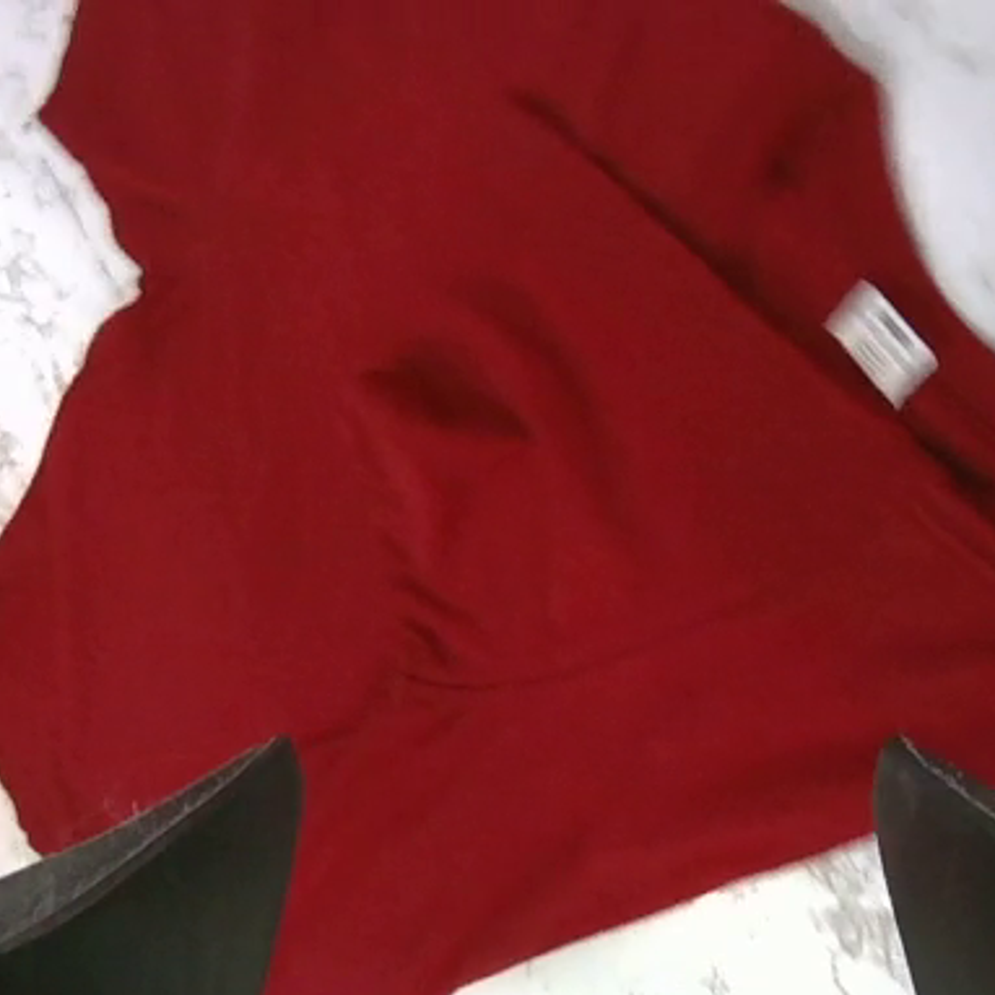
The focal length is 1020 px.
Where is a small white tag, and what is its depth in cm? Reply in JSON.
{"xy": [866, 323], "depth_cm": 28.4}
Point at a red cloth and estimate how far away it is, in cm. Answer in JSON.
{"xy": [474, 468], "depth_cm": 36.5}
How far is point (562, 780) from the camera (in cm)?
38.3
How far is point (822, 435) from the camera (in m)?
0.295
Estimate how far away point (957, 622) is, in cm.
29.0
